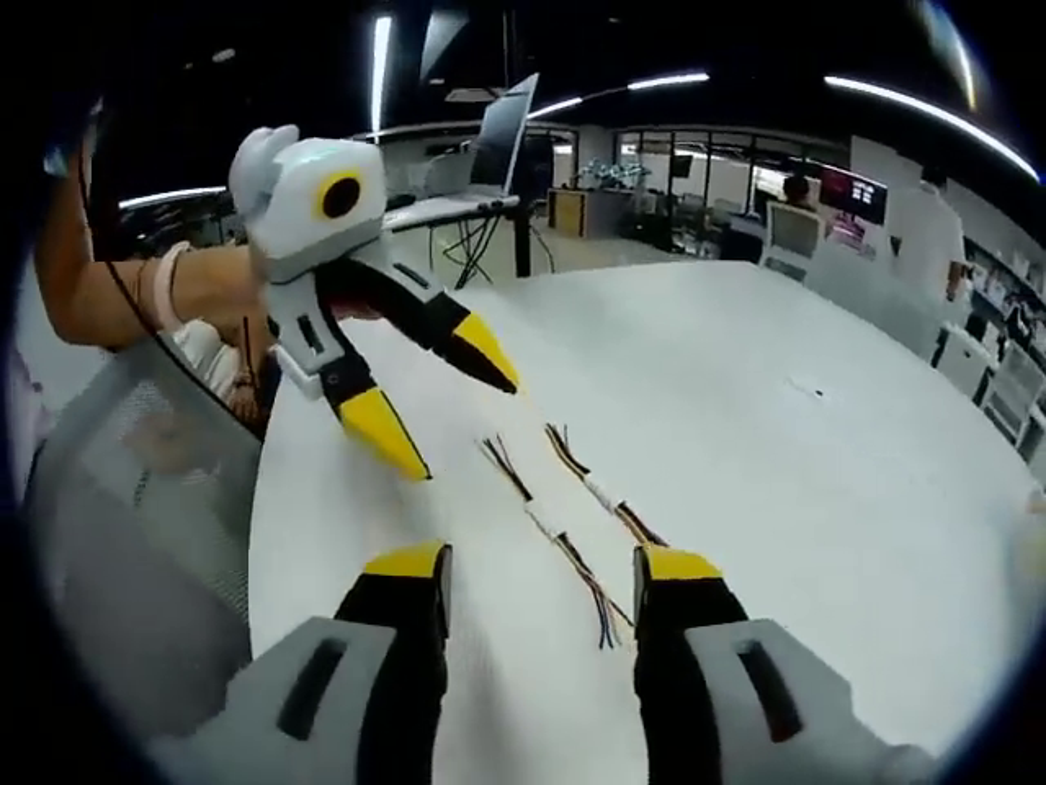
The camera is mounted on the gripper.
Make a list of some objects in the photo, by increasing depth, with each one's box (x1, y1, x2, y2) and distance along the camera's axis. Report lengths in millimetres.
- wire bundle: [481, 435, 634, 649], 166 mm
- wire bundle: [544, 424, 667, 546], 221 mm
- computer monitor: [469, 74, 538, 196], 563 mm
- white office chair: [760, 203, 824, 283], 1625 mm
- computer monitor: [752, 188, 780, 222], 3354 mm
- computer monitor: [670, 155, 693, 178], 3697 mm
- white office chair: [420, 152, 474, 198], 4408 mm

